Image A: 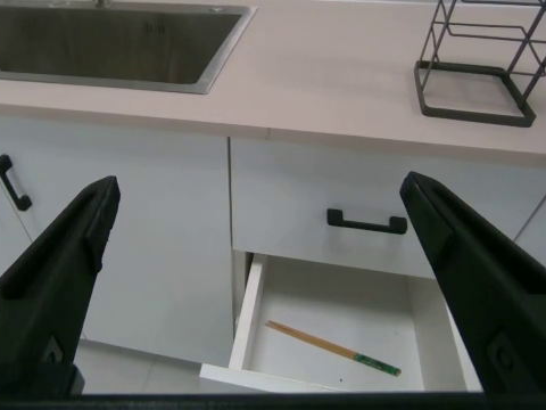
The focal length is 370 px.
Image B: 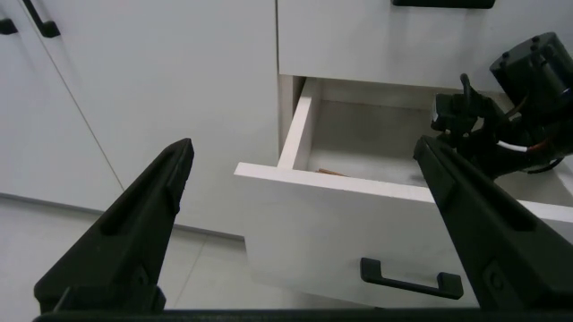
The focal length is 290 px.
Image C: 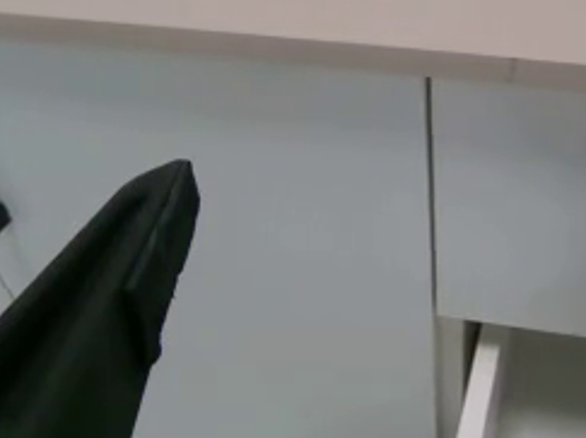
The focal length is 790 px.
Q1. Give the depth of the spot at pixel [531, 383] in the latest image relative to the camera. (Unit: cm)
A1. 72.5 centimetres.

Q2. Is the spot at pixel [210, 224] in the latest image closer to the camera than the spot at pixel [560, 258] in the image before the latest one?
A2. No.

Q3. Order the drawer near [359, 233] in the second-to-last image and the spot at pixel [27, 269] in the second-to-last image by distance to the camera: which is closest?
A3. The drawer near [359, 233] in the second-to-last image.

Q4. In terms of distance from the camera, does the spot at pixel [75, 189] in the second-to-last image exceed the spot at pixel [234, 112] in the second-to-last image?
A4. Yes.

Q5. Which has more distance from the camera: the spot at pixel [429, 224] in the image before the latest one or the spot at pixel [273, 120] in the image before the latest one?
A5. The spot at pixel [273, 120] in the image before the latest one.

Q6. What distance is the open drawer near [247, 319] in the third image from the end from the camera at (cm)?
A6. 55.2 centimetres.

